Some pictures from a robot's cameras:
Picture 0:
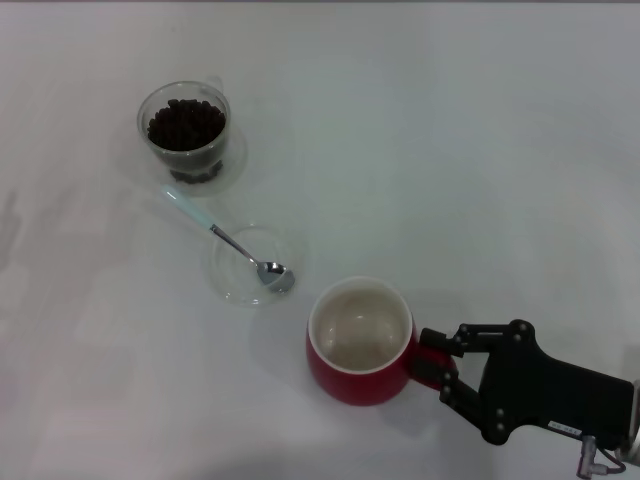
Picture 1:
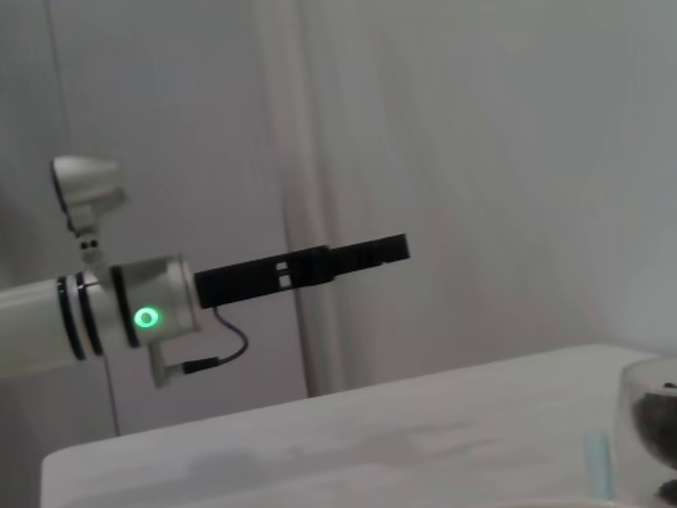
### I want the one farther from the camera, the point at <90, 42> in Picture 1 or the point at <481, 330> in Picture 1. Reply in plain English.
Out of the point at <90, 42> in Picture 1 and the point at <481, 330> in Picture 1, the one further from the camera is the point at <90, 42> in Picture 1.

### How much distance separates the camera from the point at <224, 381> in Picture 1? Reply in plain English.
The point at <224, 381> in Picture 1 sits 5.4 ft from the camera.

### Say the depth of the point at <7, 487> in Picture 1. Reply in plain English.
In camera coordinates, the point at <7, 487> in Picture 1 has a depth of 5.3 ft.

